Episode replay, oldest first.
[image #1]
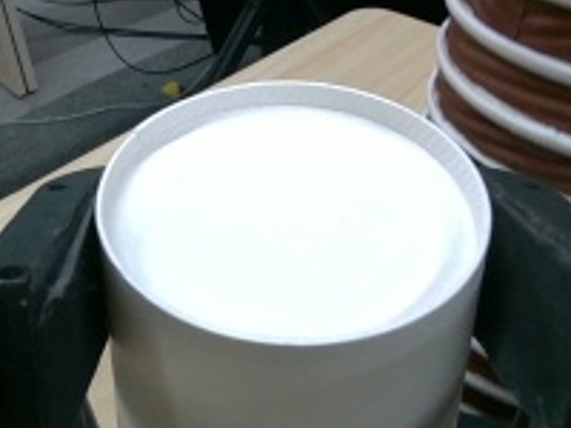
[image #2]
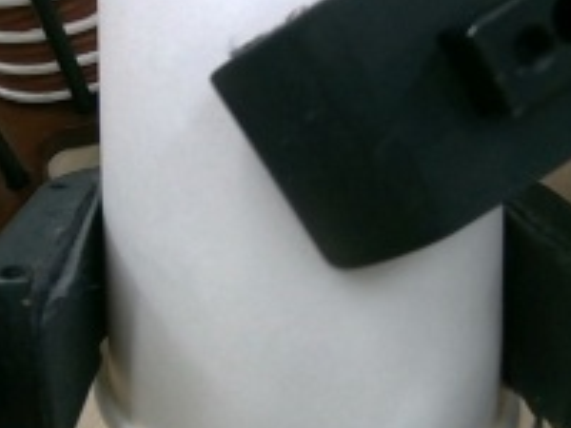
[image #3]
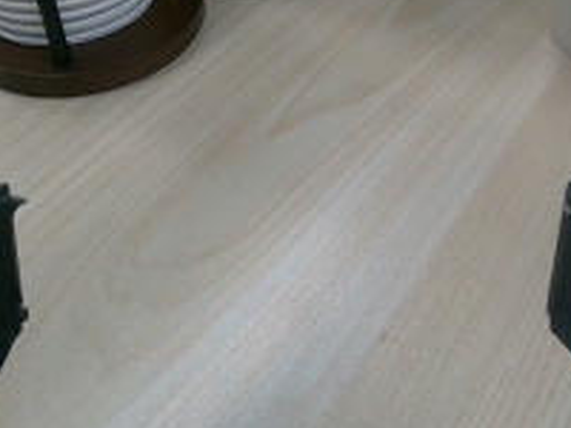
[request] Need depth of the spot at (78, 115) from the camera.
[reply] 224 millimeters
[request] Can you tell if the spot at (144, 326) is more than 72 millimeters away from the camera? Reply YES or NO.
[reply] YES
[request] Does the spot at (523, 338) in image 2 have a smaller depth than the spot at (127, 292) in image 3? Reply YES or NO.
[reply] YES
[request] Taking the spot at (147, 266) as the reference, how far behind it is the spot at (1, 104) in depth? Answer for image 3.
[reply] 42 millimeters
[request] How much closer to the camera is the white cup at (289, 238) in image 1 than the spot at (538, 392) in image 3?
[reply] 80 millimeters
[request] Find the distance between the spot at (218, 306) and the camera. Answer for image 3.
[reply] 178 millimeters
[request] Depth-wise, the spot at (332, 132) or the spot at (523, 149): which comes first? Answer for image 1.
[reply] the spot at (332, 132)
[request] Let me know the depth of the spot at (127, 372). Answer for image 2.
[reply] 79 millimeters
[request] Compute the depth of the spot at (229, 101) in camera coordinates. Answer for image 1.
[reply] 108 millimeters
